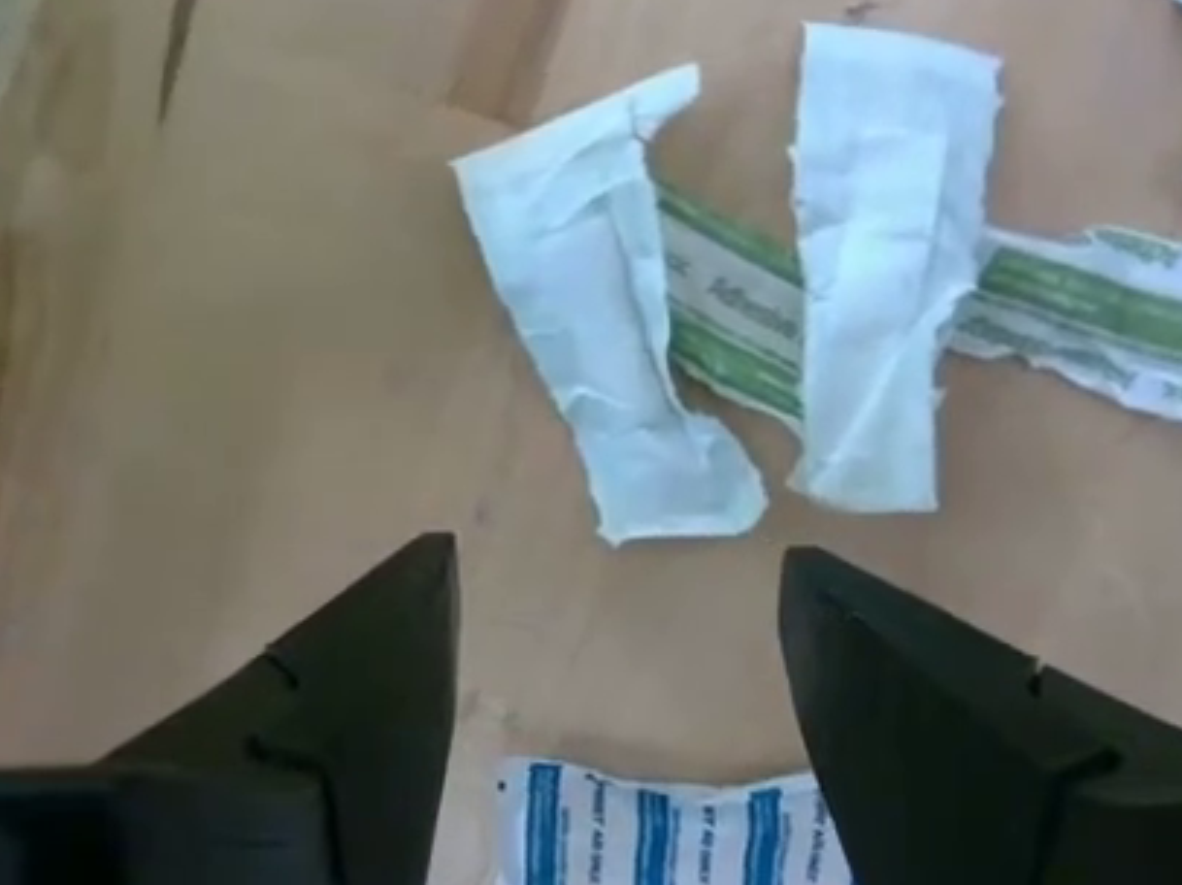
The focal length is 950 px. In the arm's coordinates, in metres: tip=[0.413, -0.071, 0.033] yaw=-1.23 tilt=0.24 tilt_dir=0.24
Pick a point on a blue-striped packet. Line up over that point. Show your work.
Blue-striped packet: pixel (665, 848)
Going straight down, the gripper lands at: (614, 548)
Gap right in the picture ≈ 0.008 m
Gap up in the picture ≈ -0.044 m
Picture right, in the arm's axes = (cos(yaw), sin(yaw)) = (cos(-1.23), sin(-1.23)) = (0.334, -0.942)
Picture up, in the arm's axes = (-sin(yaw), cos(yaw)) = (0.942, 0.334)
Move = gap right × picture right + gap up × picture up = 0.008 × (0.334, -0.942) + (-0.044) × (0.942, 0.334) = (-0.039, -0.022) m
Target = tip + move = (0.413, -0.071) + (-0.039, -0.022) = (0.374, -0.093) m
Length of the move = √((-0.039)² + (-0.022)²) = 0.045 m
Lined up before the move (within 0.02 m)? 0.045 ≥ 0.02, so no
